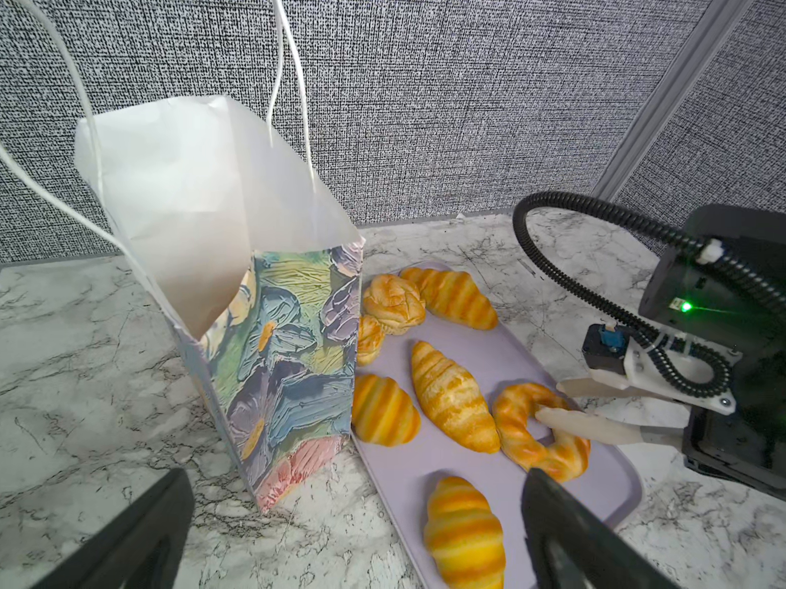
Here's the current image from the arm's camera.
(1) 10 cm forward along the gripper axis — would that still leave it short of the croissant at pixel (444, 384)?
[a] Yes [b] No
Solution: a
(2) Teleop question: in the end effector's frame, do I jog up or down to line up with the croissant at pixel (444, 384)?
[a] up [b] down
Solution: b
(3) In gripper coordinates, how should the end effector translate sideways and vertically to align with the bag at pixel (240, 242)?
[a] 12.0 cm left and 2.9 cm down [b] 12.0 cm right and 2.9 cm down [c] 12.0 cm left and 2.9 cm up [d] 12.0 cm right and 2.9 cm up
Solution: a
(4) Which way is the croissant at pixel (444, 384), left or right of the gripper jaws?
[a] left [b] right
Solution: b
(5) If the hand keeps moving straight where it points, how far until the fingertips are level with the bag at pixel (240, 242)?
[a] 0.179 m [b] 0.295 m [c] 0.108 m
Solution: b
